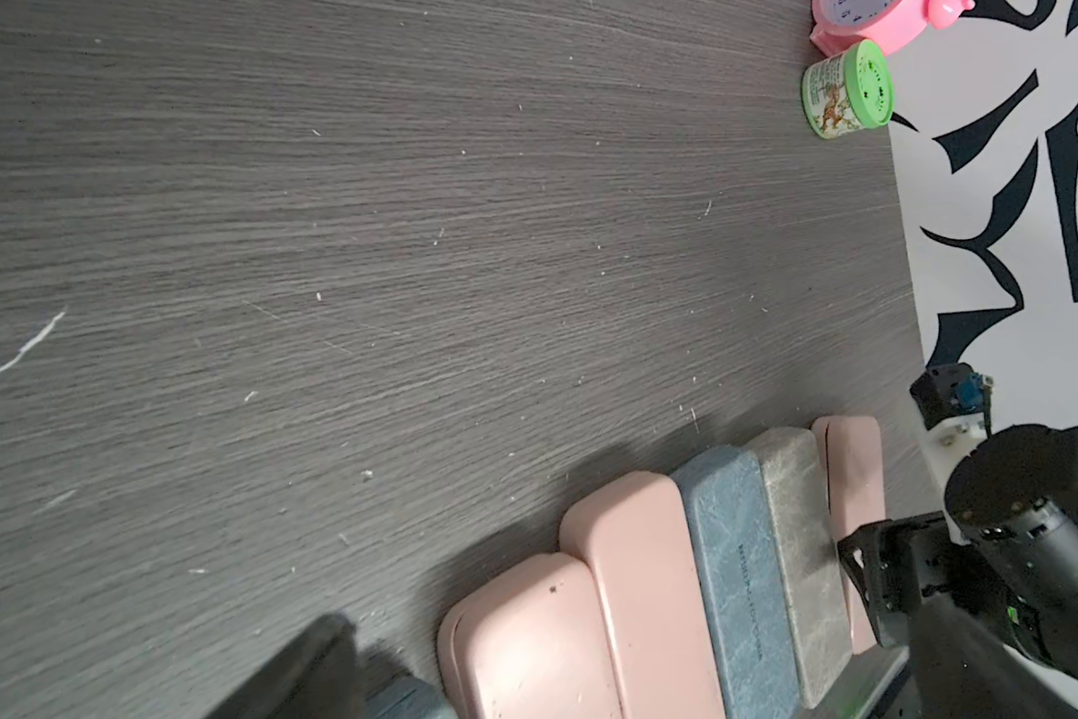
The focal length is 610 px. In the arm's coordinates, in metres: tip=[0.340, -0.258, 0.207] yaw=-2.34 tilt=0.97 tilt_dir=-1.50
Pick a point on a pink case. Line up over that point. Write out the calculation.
Pink case: pixel (626, 532)
Spot straight below the gripper: (279, 524)
Offset right in the picture ≈ 0.151 m
Offset up in the picture ≈ -0.015 m
Picture right, in the arm's axes = (cos(yaw), sin(yaw)) = (cos(-2.34), sin(-2.34)) = (-0.696, -0.718)
Picture up, in the arm's axes = (-sin(yaw), cos(yaw)) = (0.718, -0.696)
Move = offset right × picture right + offset up × picture up = 0.151 × (-0.696, -0.718) + (-0.015) × (0.718, -0.696) = (-0.116, -0.098) m
Goal = tip + move = (0.340, -0.258) + (-0.116, -0.098) = (0.224, -0.356) m
Length of the move = √((-0.116)² + (-0.098)²) = 0.152 m
Lined up before the move (within 0.02 m)? 0.152 ≥ 0.02, so no
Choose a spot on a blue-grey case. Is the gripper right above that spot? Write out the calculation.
Blue-grey case: pixel (717, 482)
Spot straight below the gripper: (279, 524)
Offset right in the picture ≈ 0.220 m
Offset up in the picture ≈ 0.004 m
Picture right, in the arm's axes = (cos(yaw), sin(yaw)) = (cos(-2.34), sin(-2.34)) = (-0.696, -0.718)
Picture up, in the arm's axes = (-sin(yaw), cos(yaw)) = (0.718, -0.696)
Move = offset right × picture right + offset up × picture up = 0.220 × (-0.696, -0.718) + 0.004 × (0.718, -0.696) = (-0.150, -0.161) m
Goal = tip + move = (0.340, -0.258) + (-0.150, -0.161) = (0.190, -0.419) m
Length of the move = √((-0.150)² + (-0.161)²) = 0.220 m
Lined up (within 0.02 m)? 0.220 ≥ 0.02, so no
